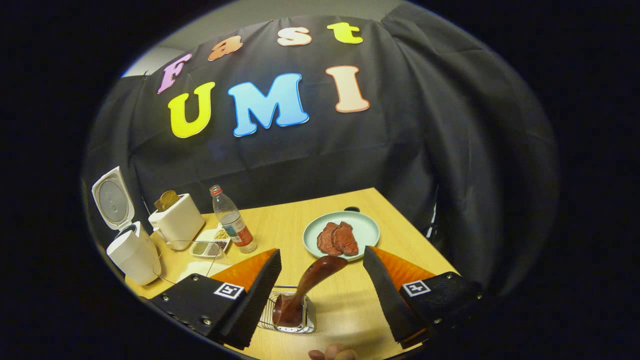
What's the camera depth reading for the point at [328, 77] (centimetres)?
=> about 58.7 centimetres
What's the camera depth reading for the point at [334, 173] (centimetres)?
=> about 71.3 centimetres
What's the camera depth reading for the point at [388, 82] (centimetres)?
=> about 59.1 centimetres
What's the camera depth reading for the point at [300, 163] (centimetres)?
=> about 68.5 centimetres
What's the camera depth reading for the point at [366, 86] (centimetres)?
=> about 60.6 centimetres
